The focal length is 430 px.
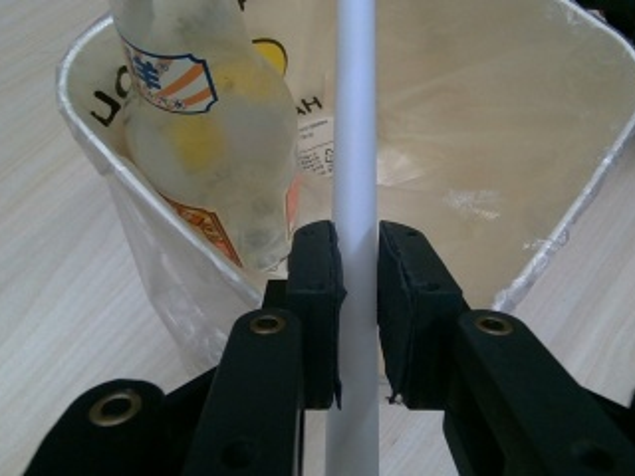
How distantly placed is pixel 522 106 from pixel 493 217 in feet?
0.179

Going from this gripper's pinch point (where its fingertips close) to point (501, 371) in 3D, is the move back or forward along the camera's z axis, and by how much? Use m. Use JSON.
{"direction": "back", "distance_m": 0.052}

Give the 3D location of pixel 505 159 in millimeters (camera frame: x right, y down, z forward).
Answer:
(92, -39, 211)

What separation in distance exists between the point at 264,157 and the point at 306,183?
0.447ft

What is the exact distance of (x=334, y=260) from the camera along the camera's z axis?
9.1 centimetres

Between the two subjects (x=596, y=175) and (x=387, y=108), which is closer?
(x=596, y=175)

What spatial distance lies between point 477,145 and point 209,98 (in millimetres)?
158

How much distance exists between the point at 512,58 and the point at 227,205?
5.43 inches

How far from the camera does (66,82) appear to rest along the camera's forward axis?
0.138 metres

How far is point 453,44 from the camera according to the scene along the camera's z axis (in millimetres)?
201

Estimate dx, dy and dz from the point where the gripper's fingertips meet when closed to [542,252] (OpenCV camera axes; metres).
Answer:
(0.055, -0.003, 0.010)

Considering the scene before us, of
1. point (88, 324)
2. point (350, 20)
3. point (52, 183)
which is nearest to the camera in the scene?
point (350, 20)

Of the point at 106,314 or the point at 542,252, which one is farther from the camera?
the point at 106,314

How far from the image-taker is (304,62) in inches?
9.75

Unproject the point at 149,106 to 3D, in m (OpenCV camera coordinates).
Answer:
(-0.048, -0.038, 0.124)

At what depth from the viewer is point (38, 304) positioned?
25.5 centimetres

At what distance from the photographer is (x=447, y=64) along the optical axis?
0.696 feet

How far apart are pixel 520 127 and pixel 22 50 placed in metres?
0.346

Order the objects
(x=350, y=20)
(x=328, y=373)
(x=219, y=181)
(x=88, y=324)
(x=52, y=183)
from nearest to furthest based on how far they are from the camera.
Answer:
(x=328, y=373) → (x=350, y=20) → (x=219, y=181) → (x=88, y=324) → (x=52, y=183)

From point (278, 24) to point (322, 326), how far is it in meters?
0.179

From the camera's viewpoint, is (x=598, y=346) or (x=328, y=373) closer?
(x=328, y=373)

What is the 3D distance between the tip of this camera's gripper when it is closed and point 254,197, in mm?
63

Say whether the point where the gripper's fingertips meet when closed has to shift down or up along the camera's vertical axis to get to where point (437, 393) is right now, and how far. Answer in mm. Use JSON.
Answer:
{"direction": "down", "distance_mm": 22}

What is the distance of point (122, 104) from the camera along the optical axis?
16.3cm

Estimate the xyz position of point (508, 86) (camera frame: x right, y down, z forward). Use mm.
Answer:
(87, -69, 195)

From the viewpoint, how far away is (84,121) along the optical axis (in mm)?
134

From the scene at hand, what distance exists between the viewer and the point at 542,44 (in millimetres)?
173
